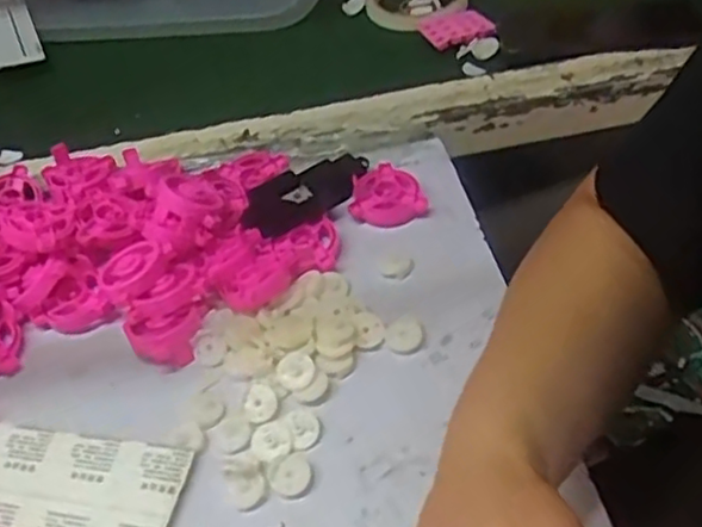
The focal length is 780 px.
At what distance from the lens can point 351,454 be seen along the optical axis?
17.46 inches

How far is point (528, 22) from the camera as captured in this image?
2.545ft

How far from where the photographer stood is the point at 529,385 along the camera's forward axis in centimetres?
32.6

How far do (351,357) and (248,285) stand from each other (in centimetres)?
8.5

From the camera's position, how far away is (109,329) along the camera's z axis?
524mm

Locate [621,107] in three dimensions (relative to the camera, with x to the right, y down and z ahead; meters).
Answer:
(0.222, -0.128, 0.650)

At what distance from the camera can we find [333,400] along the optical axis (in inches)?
18.36

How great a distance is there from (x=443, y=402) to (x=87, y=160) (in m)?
0.335

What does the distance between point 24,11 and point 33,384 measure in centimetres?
44.1

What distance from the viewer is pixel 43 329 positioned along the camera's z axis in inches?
20.48

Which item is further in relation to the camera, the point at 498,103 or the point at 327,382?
the point at 498,103

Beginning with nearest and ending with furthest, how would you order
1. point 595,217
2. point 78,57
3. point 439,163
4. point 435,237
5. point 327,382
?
1. point 595,217
2. point 327,382
3. point 435,237
4. point 439,163
5. point 78,57

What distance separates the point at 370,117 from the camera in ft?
2.055

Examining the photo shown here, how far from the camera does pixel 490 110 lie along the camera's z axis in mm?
632

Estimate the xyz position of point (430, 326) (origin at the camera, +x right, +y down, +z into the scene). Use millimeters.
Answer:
(50, 39, 496)

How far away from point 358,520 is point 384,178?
0.842 ft

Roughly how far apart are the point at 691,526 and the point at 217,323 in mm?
294

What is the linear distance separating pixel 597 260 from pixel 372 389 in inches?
6.09

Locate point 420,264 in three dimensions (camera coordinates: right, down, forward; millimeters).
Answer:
(47, 0, 532)

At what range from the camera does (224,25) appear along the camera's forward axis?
30.22 inches

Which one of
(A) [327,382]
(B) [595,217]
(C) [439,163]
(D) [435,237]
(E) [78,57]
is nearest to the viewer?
(B) [595,217]

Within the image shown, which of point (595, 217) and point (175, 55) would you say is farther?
point (175, 55)

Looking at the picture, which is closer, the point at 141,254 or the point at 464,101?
the point at 141,254
